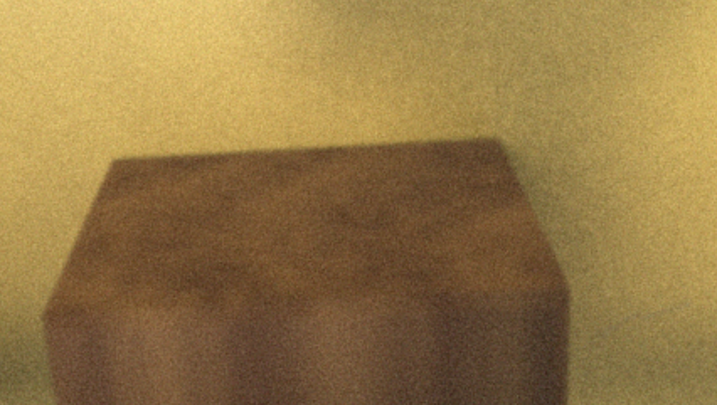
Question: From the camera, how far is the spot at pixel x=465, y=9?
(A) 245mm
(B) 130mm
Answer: (B)

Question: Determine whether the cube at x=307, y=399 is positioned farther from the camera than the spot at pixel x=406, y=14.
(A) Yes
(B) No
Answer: (B)

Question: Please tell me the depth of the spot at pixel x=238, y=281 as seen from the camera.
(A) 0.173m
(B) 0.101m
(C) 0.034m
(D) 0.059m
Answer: (B)

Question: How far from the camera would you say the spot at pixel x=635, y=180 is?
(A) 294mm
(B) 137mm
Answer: (B)

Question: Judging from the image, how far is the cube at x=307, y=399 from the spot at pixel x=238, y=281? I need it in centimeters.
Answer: 1.1cm

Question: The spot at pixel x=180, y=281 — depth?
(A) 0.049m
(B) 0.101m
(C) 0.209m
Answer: (B)

